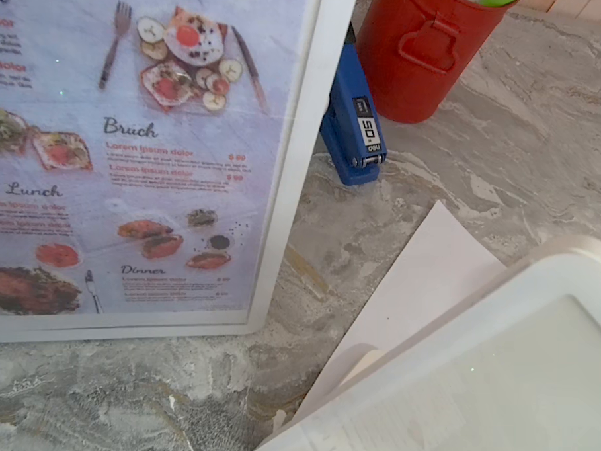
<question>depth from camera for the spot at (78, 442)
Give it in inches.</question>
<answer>That's 9.3in.</answer>
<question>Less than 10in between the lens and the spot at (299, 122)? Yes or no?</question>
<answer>Yes.</answer>
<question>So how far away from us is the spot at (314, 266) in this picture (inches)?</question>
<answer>Its depth is about 12.0in.</answer>
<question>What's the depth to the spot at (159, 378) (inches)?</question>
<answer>About 10.1in.</answer>
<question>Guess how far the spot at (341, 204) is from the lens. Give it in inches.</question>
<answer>Maybe 13.0in.</answer>
